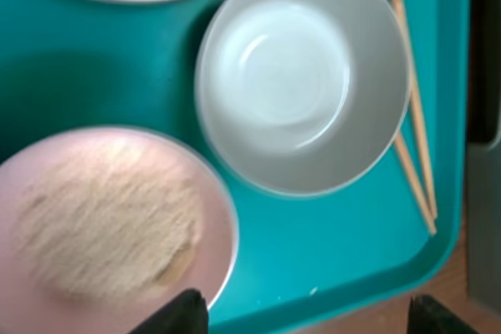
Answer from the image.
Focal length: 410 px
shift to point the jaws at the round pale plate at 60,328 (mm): left: 126, down: 92
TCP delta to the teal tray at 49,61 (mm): left: 132, up: 31, forward: 136
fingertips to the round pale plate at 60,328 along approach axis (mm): 77
